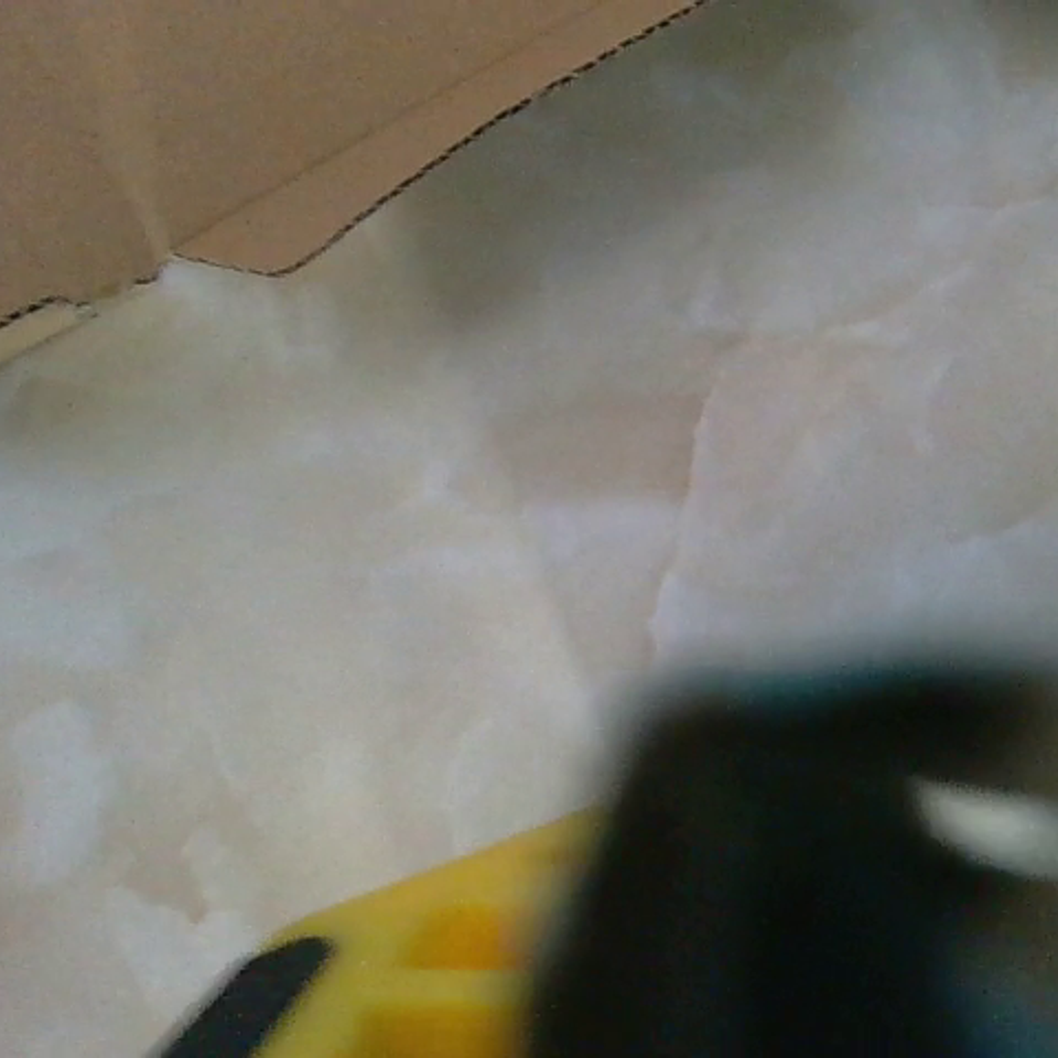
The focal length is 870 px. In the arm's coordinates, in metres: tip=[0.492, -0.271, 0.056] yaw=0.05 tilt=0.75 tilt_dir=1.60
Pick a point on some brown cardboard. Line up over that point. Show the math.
Brown cardboard: at (148, 131)
Going straight down, the gripper lands at: (661, 838)
Gap right in the image ≈ -0.092 m
Gap up in the image ≈ 0.118 m
Image right, in the arm's axes = (cos(yaw), sin(yaw)) = (cos(0.05), sin(0.05)) = (0.999, 0.050)
Image up, in the arm's axes = (-sin(yaw), cos(yaw)) = (-0.050, 0.999)
Move = gap right × image right + gap up × image up = -0.092 × (0.999, 0.050) + 0.118 × (-0.050, 0.999) = (-0.098, 0.113) m
Goal = tip + move = (0.492, -0.271) + (-0.098, 0.113) = (0.394, -0.158) m
Distance to move = √((-0.098)² + 0.113²) = 0.150 m
Lined up to begin with (within 0.02 m)? 0.150 ≥ 0.02, so no
